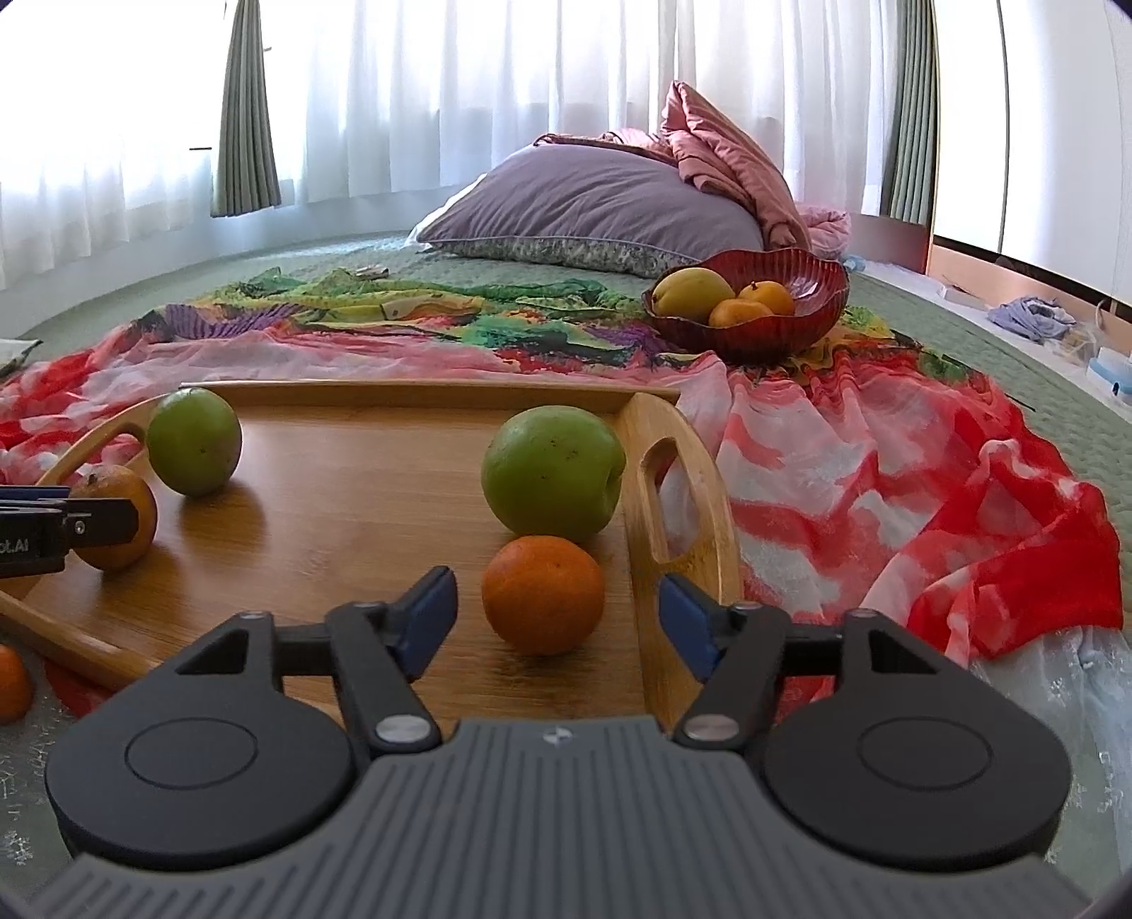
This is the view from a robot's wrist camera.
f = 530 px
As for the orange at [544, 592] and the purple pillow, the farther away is the purple pillow.
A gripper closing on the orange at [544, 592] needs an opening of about 3.9 cm.
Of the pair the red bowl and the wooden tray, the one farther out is the red bowl.
